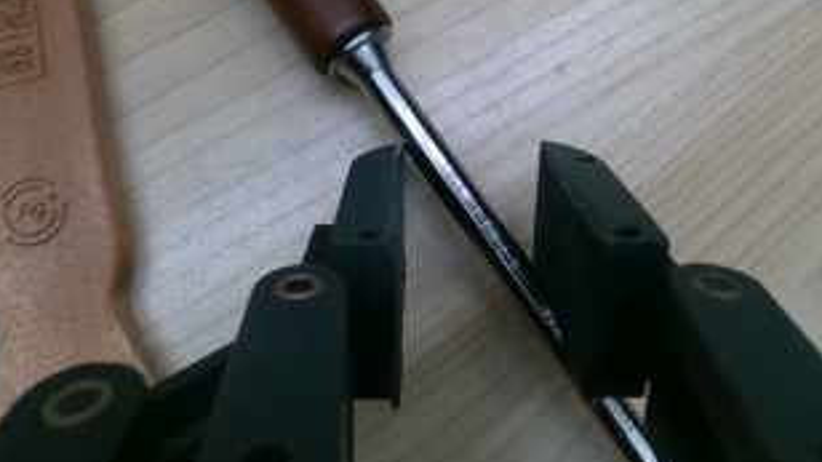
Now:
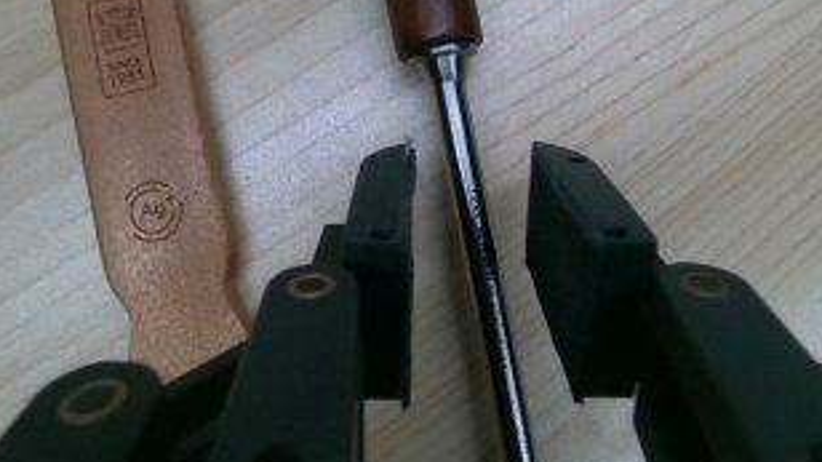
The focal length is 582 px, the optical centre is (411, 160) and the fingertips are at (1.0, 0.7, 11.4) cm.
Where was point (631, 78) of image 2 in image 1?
[552, 88]
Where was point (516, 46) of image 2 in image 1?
[432, 53]
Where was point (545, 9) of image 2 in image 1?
[463, 16]
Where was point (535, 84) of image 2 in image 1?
[452, 90]
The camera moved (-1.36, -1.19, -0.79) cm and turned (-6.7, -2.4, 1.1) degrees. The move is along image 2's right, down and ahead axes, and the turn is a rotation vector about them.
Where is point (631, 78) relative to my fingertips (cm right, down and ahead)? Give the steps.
In image 1: (552, 88)
Lens distortion: small
Without the rotation = (552, 88) rotated by (6.7, 2.4, -1.1) degrees = (579, 13)
Shift in y = 13 - 78 = -65 px
Pixels from centre = 13 - 160 = -147 px
Depth = (focal length * move down - pixels from centre * move ahead) / shift = (582 * (-1.19) - (-147) * (-0.79)) / (-65) = (-692.58 - 116.13) / (-65) = -808.71 / (-65) = 12.4 cm
Right of the camera = (x - centre x) * depth / focal length = (631 - 411) * 12.4 / 582 = 4.7 cm
Down from the camera = (y - centre y) * depth / focal length = (78 - 160) * 12.4 / 582 = -1.7 cm
From the fingertips = (right, down, depth) - fingertips = (4.7, -1.7, 12.4) - (1.0, 0.7, 11.4) = (3.7, -2.4, 1.0) cm
Would the fingertips close on that exact spot? no
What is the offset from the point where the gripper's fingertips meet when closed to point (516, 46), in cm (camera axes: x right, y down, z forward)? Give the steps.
In image 1: (432, 53)
Lens distortion: small
Without the rotation = (432, 53) rotated by (6.7, 2.4, -1.1) degrees = (455, -20)
Shift in y = -20 - 46 = -66 px
Pixels from centre = -20 - 160 = -180 px
Depth = (focal length * move down - pixels from centre * move ahead) / shift = (582 * (-1.19) - (-180) * (-0.79)) / (-66) = (-692.58 - 142.2) / (-66) = -834.78 / (-66) = 12.6 cm
Right of the camera = (x - centre x) * depth / focal length = (516 - 411) * 12.6 / 582 = 2.3 cm
Down from the camera = (y - centre y) * depth / focal length = (46 - 160) * 12.6 / 582 = -2.5 cm
From the fingertips = (right, down, depth) - fingertips = (2.3, -2.5, 12.6) - (1.0, 0.7, 11.4) = (1.3, -3.2, 1.2) cm
Would the fingertips close on that exact spot? no
